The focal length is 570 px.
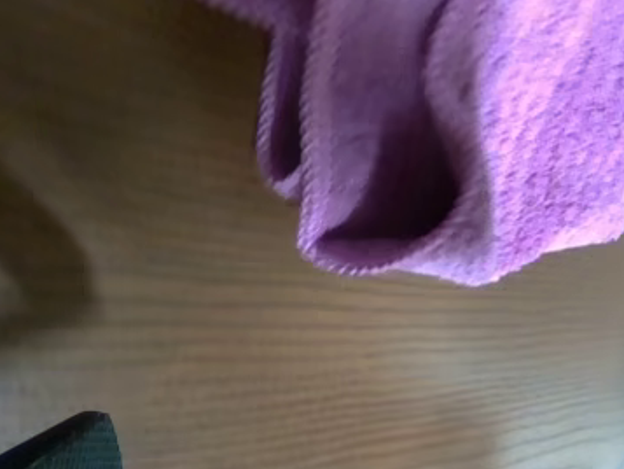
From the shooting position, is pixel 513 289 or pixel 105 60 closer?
pixel 105 60

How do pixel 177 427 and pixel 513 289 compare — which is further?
pixel 513 289

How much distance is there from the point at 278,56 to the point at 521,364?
178mm

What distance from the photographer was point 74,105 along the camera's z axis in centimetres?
10.9

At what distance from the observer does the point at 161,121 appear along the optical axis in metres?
0.119

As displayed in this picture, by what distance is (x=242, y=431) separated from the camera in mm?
152

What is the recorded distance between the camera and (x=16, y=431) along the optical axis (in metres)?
0.117

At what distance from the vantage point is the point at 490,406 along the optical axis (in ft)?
0.756

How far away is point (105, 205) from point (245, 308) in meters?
0.043

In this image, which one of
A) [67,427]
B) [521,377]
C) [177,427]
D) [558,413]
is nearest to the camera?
[67,427]

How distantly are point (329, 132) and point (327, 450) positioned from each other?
10.5 cm

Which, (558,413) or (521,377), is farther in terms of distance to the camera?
(558,413)

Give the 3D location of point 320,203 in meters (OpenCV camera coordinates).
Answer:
(0.002, -0.007, 0.124)

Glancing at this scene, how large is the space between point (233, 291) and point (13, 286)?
47 mm

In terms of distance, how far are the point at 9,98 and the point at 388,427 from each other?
14.7 centimetres

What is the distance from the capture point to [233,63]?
0.411 feet

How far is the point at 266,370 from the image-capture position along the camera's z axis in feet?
0.498

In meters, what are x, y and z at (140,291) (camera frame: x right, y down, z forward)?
(-0.036, 0.012, 0.125)

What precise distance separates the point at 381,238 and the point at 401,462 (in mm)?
106

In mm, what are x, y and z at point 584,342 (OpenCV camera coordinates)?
(139, 55, 276)

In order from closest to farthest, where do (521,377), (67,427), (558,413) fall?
1. (67,427)
2. (521,377)
3. (558,413)

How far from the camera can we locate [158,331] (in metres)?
0.130

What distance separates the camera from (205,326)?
13.7 centimetres
